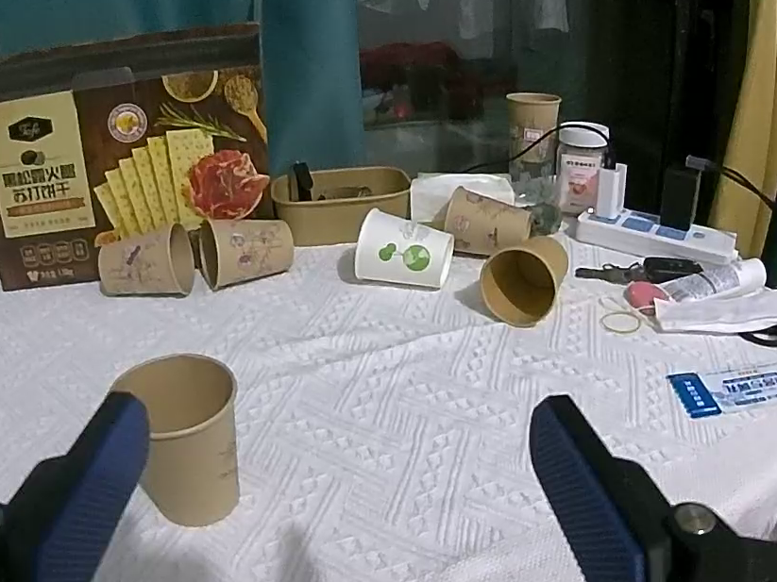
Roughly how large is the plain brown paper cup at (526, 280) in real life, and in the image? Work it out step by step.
Physical size ≈ 7.3 cm
Opposite edges: (515, 246), (540, 321)
Size in the image = √((540 − 515)² + (321 − 246)²) = 79 px
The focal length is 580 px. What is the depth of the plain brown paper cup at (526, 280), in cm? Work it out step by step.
Depth = focal length × physical size ÷ size in the image = 580 × 7.3 ÷ 79 = 53.6 cm
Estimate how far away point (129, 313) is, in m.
0.550
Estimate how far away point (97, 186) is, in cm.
58.3
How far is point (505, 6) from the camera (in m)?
1.358
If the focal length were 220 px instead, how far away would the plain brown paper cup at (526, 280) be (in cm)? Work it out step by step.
Depth = focal length × physical size ÷ size in the image = 220 × 7.3 ÷ 79 = 20.3 cm
